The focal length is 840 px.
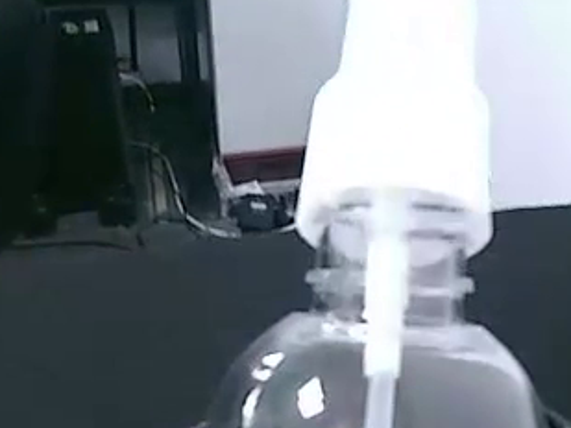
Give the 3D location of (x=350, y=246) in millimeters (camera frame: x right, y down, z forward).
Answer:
(8, 4, 107)

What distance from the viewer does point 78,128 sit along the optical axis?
1.55m

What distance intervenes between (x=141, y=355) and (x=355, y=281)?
18.1 centimetres

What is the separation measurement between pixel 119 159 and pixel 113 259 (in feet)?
4.28

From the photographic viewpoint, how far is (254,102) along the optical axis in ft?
5.32

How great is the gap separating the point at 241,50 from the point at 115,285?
4.268 ft

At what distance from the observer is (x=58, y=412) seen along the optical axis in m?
0.26

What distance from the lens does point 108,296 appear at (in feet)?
0.99

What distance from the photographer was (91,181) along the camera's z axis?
63.45 inches

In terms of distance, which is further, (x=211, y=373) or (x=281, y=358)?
(x=211, y=373)

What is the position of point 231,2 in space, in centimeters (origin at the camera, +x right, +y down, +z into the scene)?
(-9.1, -36.6, 151.7)

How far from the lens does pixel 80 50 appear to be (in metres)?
1.50

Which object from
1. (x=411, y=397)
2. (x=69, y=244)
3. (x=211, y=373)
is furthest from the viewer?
(x=69, y=244)

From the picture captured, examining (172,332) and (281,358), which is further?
(172,332)

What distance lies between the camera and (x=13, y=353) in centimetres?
27.8

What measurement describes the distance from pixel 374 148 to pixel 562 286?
0.723 feet

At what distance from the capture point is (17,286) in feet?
1.01

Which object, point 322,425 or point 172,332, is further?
point 172,332

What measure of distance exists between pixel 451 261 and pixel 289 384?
0.086 feet

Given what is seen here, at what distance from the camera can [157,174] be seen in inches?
67.05

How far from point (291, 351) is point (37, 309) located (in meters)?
0.21

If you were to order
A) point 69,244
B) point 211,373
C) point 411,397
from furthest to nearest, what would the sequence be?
1. point 69,244
2. point 211,373
3. point 411,397

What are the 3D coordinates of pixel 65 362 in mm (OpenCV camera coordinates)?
(-71, 48, 273)
